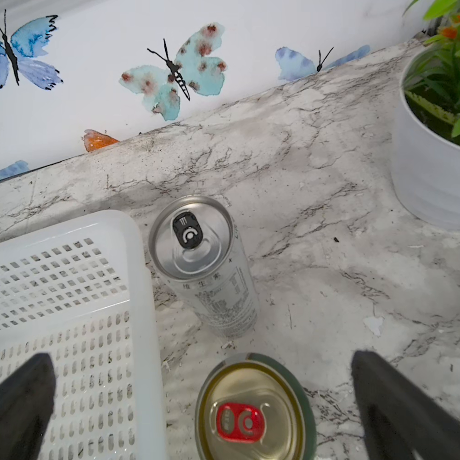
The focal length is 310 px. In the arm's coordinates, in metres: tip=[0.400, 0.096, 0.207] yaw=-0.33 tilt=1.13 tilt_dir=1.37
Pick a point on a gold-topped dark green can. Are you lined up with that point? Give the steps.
Gold-topped dark green can: pixel (254, 416)
Where the gripper would land if it went straight down: (238, 404)
Error right in the picture ≈ 0.008 m
Error up in the picture ≈ -0.005 m
Picture right, in the arm's axes = (cos(yaw), sin(yaw)) = (cos(-0.33), sin(-0.33)) = (0.946, -0.324)
Picture up, in the arm's axes = (-sin(yaw), cos(yaw)) = (0.324, 0.946)
Move = error right · picture right + error up · picture up = 0.008 · (0.946, -0.324) + (-0.005) · (0.324, 0.946) = (0.006, -0.007) m
New position = tip + move = (0.400, 0.096) + (0.006, -0.007) = (0.406, 0.089) m
Length of the move = √(0.006² + (-0.007)²) = 0.009 m
Lined up (within 0.02 m)? 0.009 < 0.02, so yes
